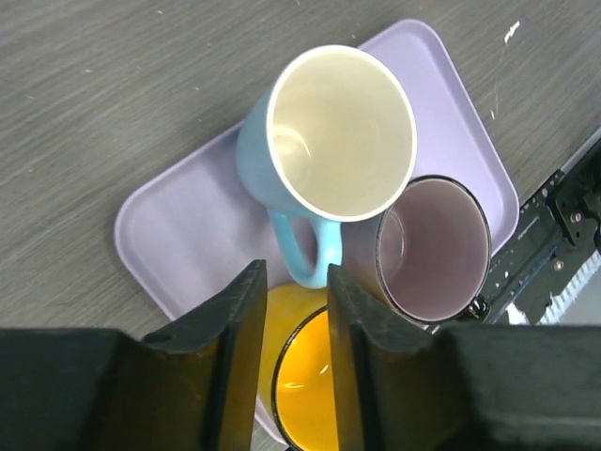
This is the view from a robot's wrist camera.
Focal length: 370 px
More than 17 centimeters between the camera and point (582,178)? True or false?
True
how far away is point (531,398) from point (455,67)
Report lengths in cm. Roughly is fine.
Approx. 37 centimeters
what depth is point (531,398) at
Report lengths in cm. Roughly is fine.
Approx. 3 centimeters
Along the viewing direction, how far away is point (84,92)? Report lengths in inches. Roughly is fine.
Approx. 9 inches
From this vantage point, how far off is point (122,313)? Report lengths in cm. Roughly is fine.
Approx. 23 centimeters
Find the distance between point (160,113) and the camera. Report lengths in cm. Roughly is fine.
Approx. 24 centimeters
